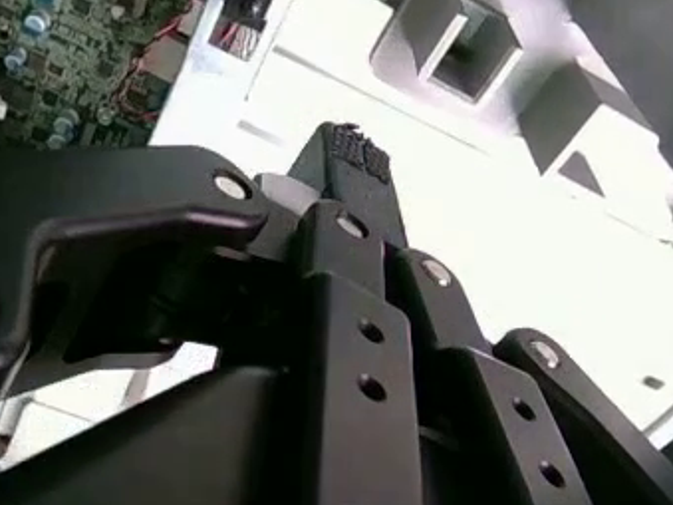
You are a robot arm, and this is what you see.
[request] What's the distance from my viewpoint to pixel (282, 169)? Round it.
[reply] 38 centimeters
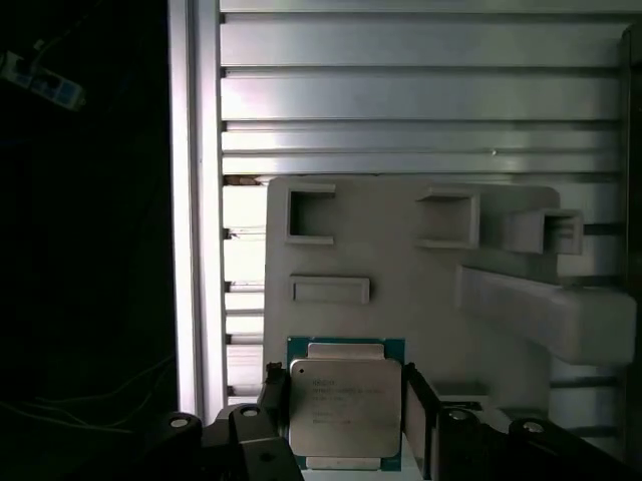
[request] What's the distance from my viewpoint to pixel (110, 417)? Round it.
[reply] 114 centimeters
